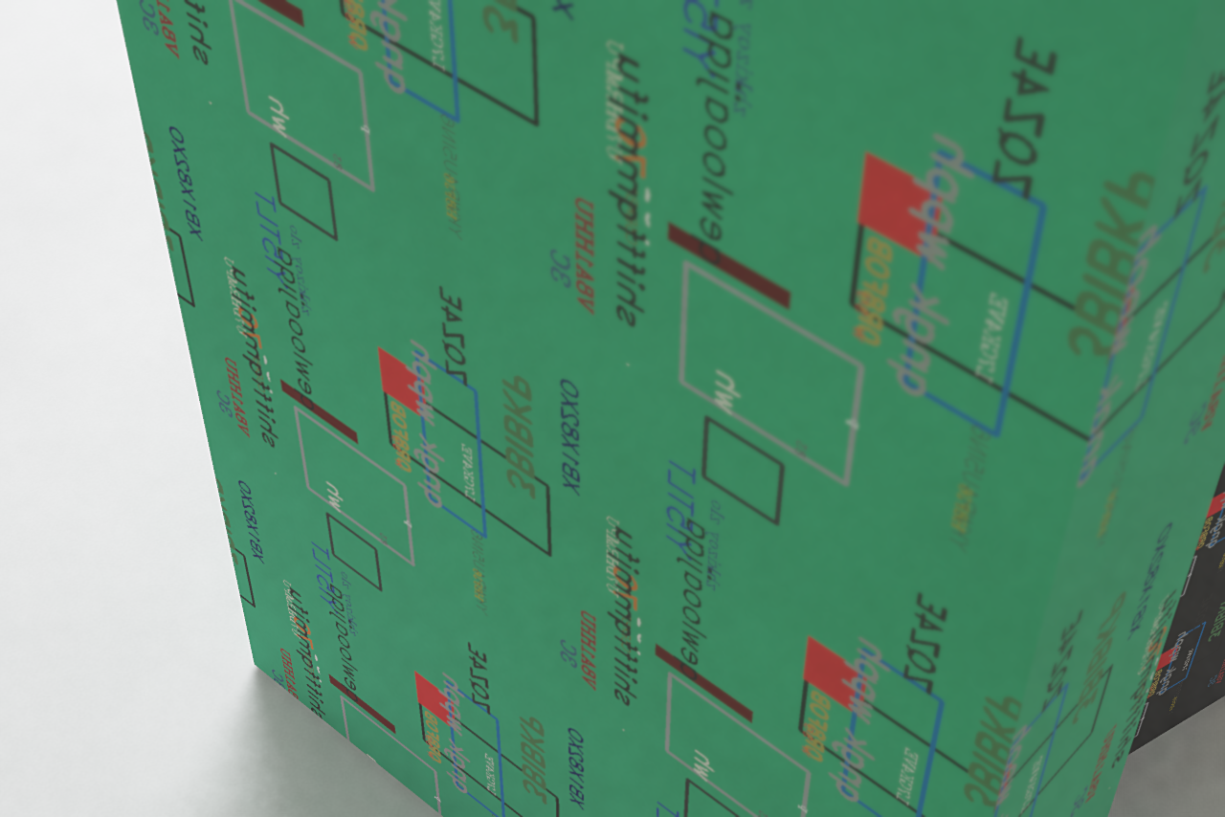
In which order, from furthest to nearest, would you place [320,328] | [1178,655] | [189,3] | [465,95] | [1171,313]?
[1178,655]
[320,328]
[189,3]
[465,95]
[1171,313]

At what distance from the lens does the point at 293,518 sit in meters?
0.425

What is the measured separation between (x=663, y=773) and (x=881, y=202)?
0.158 m

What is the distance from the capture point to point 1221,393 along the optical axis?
0.936ft

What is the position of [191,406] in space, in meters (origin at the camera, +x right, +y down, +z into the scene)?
(-0.114, -0.001, 0.552)

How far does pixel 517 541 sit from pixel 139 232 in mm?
279

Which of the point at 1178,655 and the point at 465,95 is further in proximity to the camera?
the point at 1178,655

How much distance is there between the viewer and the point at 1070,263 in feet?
0.760

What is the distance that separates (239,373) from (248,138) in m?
0.069

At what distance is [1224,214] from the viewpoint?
243 millimetres

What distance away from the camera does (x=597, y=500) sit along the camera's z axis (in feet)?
1.098

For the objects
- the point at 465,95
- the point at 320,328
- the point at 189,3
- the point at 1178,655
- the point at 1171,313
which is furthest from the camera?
the point at 1178,655

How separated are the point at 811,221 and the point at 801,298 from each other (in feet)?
0.045

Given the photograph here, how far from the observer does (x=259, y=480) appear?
426mm

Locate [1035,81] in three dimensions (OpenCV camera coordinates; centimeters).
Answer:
(4.6, -3.5, 22.0)

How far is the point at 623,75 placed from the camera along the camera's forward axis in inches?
10.55

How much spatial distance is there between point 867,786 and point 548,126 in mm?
119

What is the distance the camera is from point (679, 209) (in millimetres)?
276

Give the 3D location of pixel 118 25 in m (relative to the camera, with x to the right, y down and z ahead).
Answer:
(-0.163, -0.127, 0.672)

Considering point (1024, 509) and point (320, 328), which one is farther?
point (320, 328)

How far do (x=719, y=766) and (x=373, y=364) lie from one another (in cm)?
9.4

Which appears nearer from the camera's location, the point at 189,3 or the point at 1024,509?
the point at 1024,509

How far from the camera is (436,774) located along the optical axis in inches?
17.71
